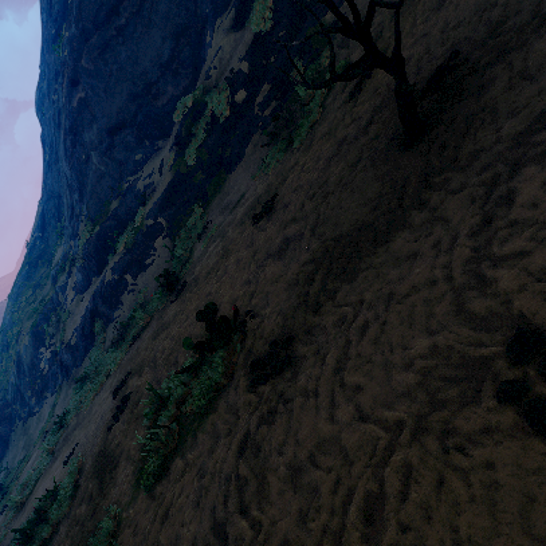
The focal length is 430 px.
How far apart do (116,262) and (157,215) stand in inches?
132

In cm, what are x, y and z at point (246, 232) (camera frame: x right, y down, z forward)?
(-53, -78, 917)

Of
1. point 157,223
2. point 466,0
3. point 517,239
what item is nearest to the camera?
point 517,239

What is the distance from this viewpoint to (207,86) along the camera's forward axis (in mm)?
17086

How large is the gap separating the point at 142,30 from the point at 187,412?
21237mm

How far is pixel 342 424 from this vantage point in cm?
292

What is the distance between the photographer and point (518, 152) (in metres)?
3.12

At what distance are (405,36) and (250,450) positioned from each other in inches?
267

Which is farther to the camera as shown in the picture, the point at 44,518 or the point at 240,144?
the point at 240,144

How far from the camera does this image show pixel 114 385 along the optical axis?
478 inches

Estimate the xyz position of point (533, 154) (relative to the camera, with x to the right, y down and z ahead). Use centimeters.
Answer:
(180, -80, 297)

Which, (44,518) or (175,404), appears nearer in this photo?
(175,404)

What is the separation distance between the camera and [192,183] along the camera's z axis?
626 inches

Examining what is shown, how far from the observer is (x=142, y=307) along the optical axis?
52.2ft

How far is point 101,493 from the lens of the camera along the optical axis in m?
7.06

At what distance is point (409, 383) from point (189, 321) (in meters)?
6.80

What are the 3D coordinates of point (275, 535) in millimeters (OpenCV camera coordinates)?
(17, 1854, 2812)

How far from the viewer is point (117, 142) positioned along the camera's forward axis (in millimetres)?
22586

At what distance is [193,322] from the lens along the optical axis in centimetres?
854

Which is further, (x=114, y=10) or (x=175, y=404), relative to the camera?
(x=114, y=10)

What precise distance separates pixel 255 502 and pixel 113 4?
24.7m

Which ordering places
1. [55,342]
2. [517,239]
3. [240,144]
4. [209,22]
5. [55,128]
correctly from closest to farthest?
[517,239], [240,144], [209,22], [55,342], [55,128]

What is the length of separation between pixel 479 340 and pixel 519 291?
347mm
